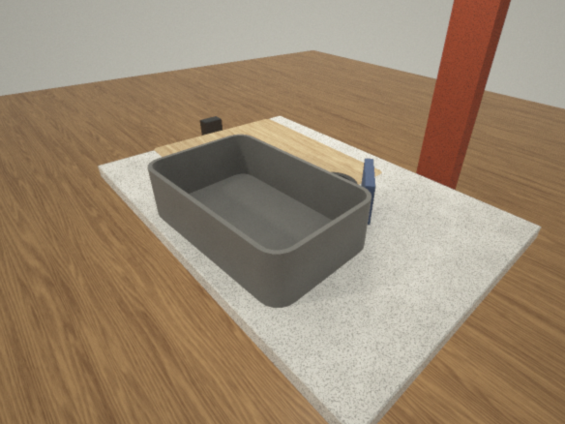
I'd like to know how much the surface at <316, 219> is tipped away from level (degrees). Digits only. 1
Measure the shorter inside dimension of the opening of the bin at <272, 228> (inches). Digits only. 8.1
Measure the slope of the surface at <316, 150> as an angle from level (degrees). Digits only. 0
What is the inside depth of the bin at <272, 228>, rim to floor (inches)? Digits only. 3.5
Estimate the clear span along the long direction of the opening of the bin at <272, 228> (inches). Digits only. 13.1
